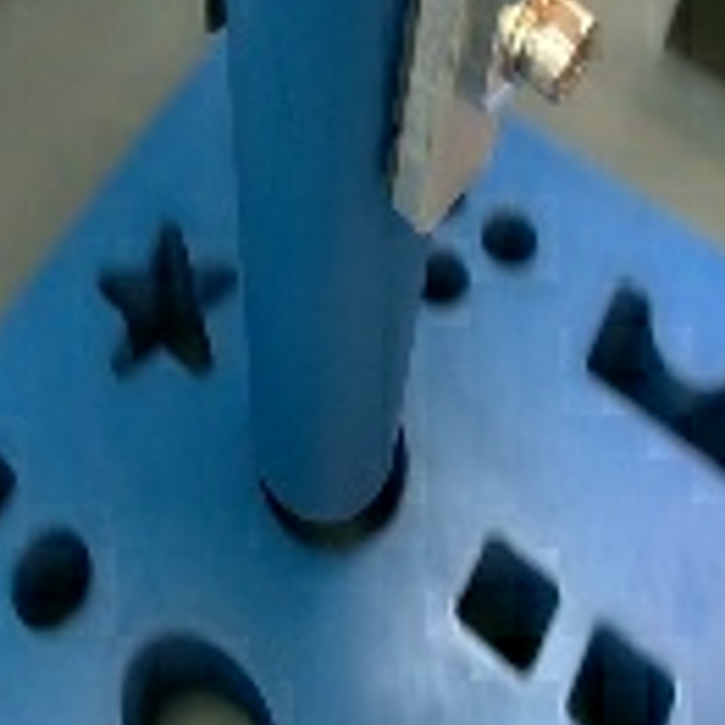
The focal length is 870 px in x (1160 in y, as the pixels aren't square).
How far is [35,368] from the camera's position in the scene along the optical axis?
0.256 meters

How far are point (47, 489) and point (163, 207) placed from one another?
8.0cm

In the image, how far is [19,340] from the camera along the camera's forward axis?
25.9 centimetres

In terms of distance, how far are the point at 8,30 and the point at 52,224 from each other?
3.53 inches

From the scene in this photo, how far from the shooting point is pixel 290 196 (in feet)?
0.488

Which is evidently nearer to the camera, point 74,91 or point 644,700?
point 644,700

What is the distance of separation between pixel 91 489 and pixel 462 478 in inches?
4.13

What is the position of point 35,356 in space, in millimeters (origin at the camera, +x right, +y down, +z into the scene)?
(-100, -1, 257)

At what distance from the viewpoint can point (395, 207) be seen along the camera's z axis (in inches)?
5.72

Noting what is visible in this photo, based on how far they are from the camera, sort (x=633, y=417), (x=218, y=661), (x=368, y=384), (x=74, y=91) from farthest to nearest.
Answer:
(x=74, y=91)
(x=633, y=417)
(x=218, y=661)
(x=368, y=384)

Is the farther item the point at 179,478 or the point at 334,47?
the point at 179,478

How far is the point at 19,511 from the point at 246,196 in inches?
4.79

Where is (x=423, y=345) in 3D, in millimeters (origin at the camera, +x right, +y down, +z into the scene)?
(18, -4, 268)

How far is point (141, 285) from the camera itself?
278 millimetres

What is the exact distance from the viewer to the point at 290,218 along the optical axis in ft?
0.501

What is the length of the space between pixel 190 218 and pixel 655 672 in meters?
0.168

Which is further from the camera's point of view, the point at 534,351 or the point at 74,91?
the point at 74,91

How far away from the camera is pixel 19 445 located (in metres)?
0.246

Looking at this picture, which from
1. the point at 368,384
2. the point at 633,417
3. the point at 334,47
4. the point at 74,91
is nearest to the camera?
the point at 334,47

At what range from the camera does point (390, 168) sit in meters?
0.144

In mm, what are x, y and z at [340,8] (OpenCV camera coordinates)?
(-3, -37, 119)

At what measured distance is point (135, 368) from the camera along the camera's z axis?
29.6 cm

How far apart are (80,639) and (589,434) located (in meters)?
0.149
